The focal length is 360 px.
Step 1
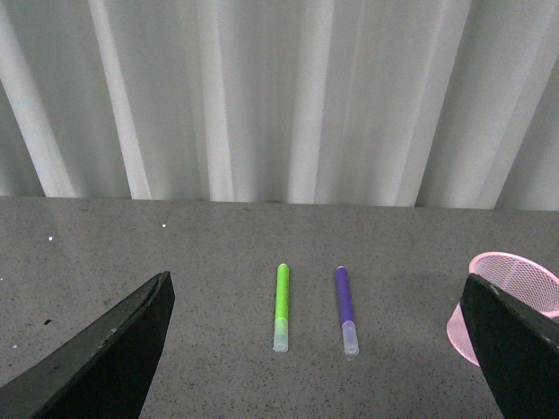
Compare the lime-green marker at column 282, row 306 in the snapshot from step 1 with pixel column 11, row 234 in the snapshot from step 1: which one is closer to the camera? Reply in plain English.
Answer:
The lime-green marker at column 282, row 306 in the snapshot from step 1.
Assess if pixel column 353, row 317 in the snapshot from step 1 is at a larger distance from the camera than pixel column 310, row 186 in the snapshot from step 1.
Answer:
No.
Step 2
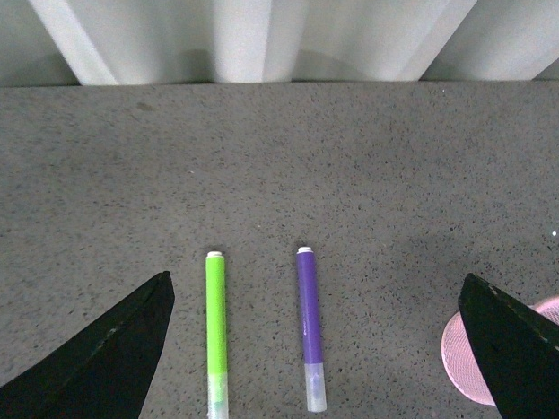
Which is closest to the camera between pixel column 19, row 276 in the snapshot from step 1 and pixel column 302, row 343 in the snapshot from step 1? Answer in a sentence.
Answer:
The nearer one is pixel column 302, row 343 in the snapshot from step 1.
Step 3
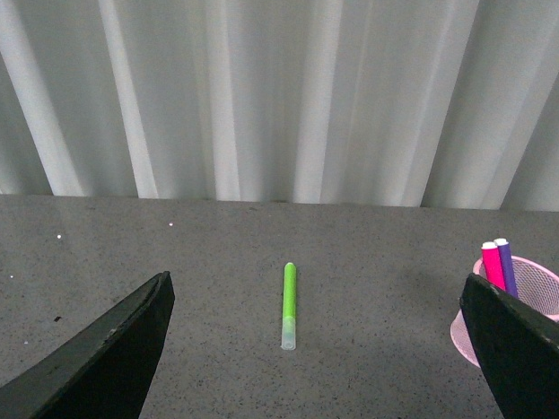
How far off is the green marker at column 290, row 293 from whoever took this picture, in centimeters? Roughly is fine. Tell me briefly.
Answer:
Approximately 46 centimeters.
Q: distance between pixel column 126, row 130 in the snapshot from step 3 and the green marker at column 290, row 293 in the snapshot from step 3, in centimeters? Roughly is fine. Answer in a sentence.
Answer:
I get 38 centimeters.
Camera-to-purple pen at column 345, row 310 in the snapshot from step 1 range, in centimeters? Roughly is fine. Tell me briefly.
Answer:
Approximately 43 centimeters.
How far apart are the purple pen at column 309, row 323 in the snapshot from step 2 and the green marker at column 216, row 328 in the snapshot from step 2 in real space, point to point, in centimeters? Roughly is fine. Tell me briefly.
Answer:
Roughly 8 centimeters.
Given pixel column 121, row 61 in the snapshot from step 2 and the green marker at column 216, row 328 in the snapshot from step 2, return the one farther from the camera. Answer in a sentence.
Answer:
Pixel column 121, row 61 in the snapshot from step 2 is deeper.
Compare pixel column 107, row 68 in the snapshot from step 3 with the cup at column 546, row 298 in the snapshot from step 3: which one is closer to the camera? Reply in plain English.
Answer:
Going with the cup at column 546, row 298 in the snapshot from step 3.
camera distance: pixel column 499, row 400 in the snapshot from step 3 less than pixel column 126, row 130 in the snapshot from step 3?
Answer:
Yes.
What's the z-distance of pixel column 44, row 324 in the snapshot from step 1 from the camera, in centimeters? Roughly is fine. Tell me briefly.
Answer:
Close to 41 centimeters.
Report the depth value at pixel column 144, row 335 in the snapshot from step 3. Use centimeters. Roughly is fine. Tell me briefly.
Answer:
Estimated at 8 centimeters.
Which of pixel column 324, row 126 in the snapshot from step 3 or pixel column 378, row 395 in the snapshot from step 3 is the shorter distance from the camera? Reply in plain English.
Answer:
Should be pixel column 378, row 395 in the snapshot from step 3.
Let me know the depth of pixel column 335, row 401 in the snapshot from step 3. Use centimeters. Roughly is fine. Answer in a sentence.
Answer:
It's 35 centimeters away.
